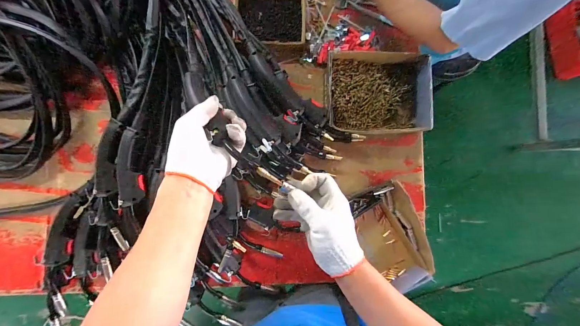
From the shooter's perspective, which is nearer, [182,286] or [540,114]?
[182,286]

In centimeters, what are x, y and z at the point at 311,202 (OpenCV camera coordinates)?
(3.1, 5.6, 37.5)

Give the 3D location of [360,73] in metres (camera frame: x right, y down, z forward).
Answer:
(0.178, -0.225, 0.667)

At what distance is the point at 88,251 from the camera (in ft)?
1.99

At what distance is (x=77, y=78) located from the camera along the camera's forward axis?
0.62 m

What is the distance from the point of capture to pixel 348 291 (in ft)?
1.21

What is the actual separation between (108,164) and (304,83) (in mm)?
481

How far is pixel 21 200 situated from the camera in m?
0.69

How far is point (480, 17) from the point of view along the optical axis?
1.644 ft

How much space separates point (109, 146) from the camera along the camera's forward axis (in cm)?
54.7

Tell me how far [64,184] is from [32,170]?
7.0 cm

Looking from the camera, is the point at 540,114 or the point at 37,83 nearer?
the point at 37,83

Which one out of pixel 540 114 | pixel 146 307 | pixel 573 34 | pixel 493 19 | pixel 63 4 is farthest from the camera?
pixel 573 34

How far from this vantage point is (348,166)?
0.68 meters

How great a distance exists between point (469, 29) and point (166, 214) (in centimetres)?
63.8

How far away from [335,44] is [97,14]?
540mm

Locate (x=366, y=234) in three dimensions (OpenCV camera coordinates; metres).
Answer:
(0.186, 0.173, 0.643)

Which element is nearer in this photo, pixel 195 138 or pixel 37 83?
pixel 195 138

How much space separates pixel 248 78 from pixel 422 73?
1.404ft

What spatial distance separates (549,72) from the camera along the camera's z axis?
137.0 centimetres

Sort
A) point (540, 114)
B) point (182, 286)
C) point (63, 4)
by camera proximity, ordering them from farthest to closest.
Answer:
point (540, 114)
point (63, 4)
point (182, 286)

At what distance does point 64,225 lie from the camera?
580 mm

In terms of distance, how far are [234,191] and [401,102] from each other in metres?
0.48
